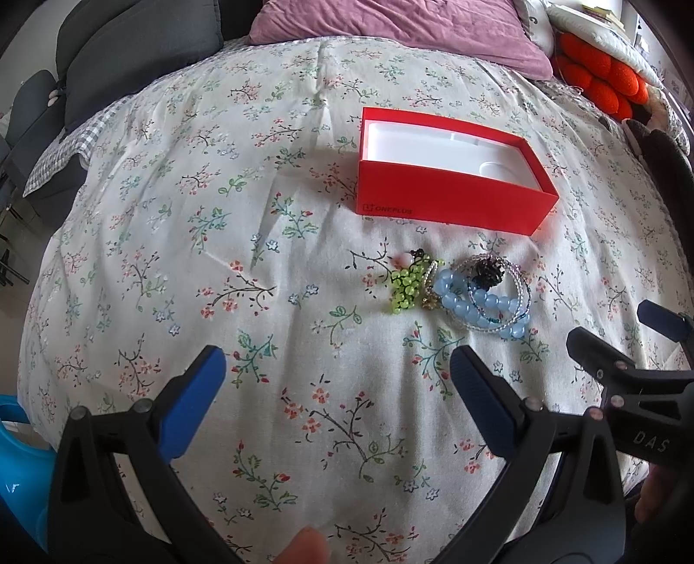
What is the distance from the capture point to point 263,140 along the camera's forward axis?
0.887ft

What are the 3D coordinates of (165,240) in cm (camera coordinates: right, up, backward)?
(-16.1, 3.1, -21.5)

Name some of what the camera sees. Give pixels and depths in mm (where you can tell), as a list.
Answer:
- pale blue bead bracelet [472,301]
- open red box [451,203]: 194 mm

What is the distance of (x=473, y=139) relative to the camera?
0.22 metres

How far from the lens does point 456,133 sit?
0.22m

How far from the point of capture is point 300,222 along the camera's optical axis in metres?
0.21

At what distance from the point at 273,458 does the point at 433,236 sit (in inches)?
7.84

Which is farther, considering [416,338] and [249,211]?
[249,211]

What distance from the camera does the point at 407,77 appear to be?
0.32 meters

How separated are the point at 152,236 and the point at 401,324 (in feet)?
0.80

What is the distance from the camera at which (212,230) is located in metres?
0.21

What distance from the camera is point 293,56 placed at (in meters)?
0.34

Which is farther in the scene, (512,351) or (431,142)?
(431,142)

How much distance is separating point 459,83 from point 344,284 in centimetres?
39.1

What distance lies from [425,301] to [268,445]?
0.14 m

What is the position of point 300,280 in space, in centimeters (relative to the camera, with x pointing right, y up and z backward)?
(-2.5, -0.5, -19.2)

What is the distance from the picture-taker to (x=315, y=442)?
0.455 feet

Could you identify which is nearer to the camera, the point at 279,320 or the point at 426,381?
the point at 426,381
